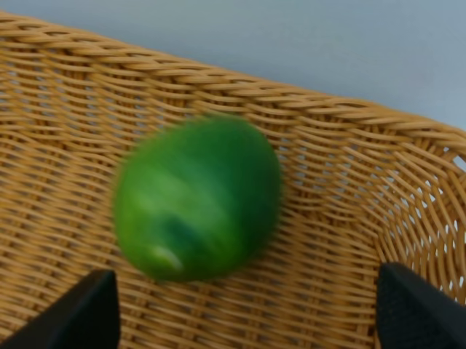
> Q: fingertip offset to the green lime-like fruit at (197, 200) in gripper frame (inches)? Round it.
Left by 1 inch, up by 0 inches and forward by 2 inches
